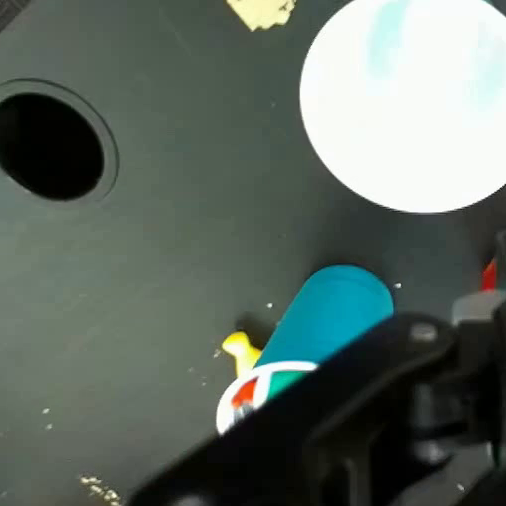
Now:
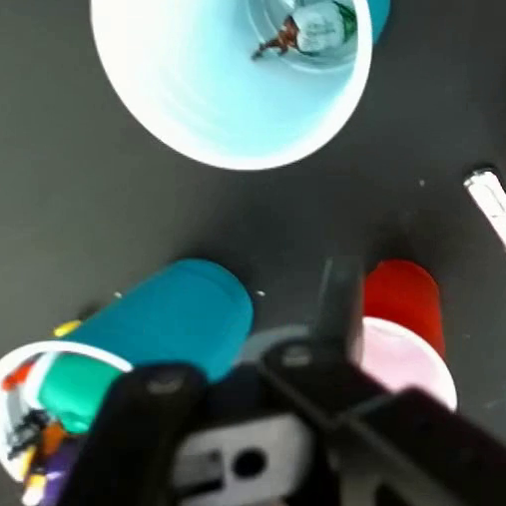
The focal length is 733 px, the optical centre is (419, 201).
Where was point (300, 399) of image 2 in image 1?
on the gripper
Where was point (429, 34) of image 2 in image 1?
out of view
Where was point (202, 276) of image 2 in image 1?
[348, 282]
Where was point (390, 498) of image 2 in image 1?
on the gripper
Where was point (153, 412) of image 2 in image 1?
on the gripper
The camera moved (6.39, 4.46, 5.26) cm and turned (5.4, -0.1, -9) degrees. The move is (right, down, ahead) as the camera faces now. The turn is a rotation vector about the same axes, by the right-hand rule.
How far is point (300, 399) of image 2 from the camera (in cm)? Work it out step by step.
Same point in image 1: it moves with the camera, so can't triangulate
Depth ≈ 10.5 cm
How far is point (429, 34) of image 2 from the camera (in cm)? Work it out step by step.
Same point in image 1: out of view, so can't triangulate
Depth ≈ 34.9 cm
